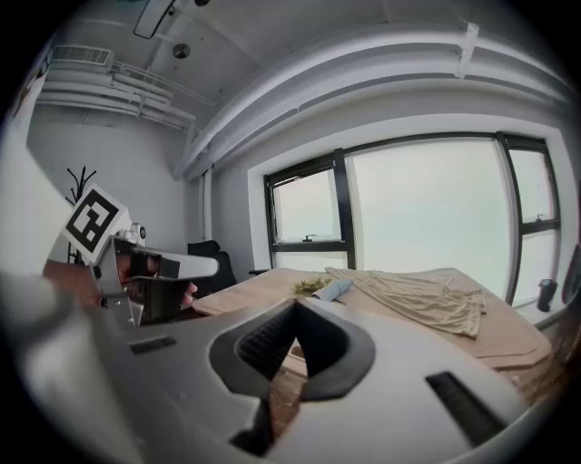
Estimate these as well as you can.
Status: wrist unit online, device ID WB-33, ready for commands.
the point near (x=333, y=288) or pixel (x=250, y=173) nearer to camera
Answer: point near (x=333, y=288)
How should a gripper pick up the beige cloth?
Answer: Pinch a raised fold of the fabric and lift it slowly so that it doesn't drag other things along.
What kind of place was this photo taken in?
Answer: It is an indoor room with grey walls, large windows and exposed pipes along the ceiling.
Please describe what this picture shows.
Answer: A fisheye view past a gripper with dark jaws shows a table with a crumpled beige cloth and a light blue object on it, in front of large windows, with a black and white square marker on the left.
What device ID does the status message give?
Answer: The device ID is WB-33.
